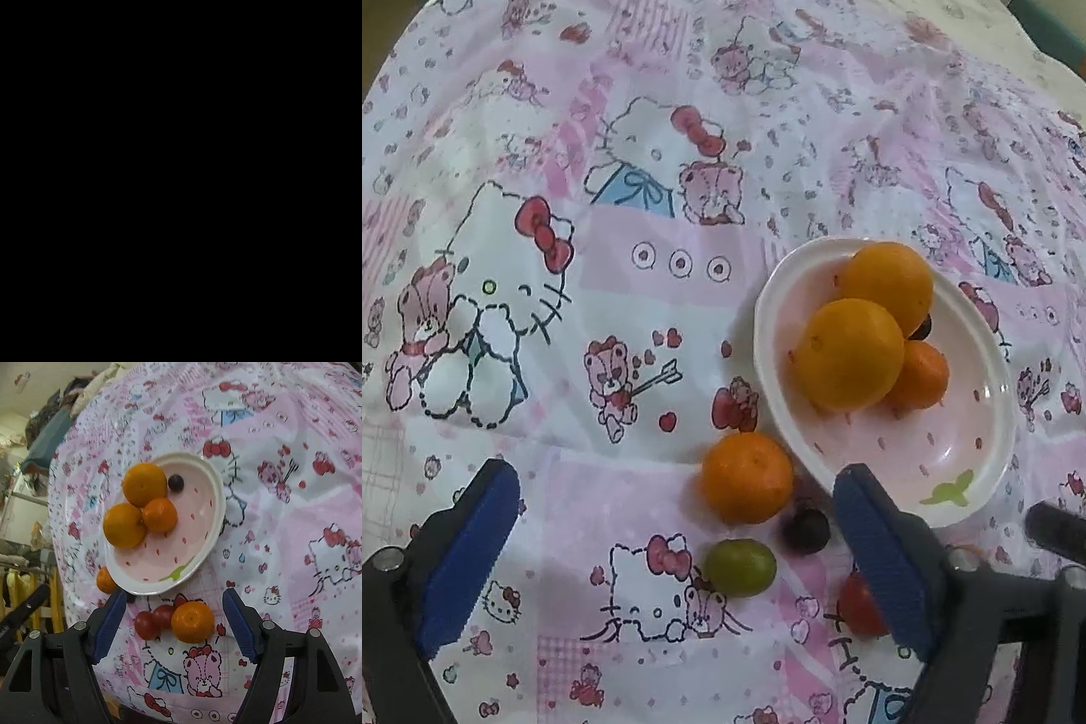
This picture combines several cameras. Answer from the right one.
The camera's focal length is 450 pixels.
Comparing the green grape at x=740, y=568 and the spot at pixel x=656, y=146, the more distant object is the spot at pixel x=656, y=146.
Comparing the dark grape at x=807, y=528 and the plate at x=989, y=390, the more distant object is the plate.
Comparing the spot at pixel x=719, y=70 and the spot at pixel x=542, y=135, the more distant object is the spot at pixel x=719, y=70.
